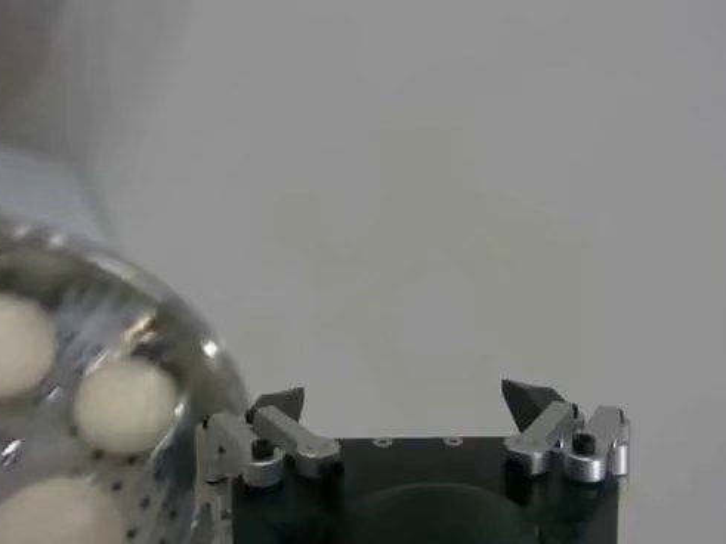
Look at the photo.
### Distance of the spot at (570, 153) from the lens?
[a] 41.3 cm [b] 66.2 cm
a

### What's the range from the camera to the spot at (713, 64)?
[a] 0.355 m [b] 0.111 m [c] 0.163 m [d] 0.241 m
a

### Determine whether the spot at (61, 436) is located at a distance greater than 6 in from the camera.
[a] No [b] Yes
b

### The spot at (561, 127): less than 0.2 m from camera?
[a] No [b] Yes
a

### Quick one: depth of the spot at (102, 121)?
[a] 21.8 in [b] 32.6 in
b

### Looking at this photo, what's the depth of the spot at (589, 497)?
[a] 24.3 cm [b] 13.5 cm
b

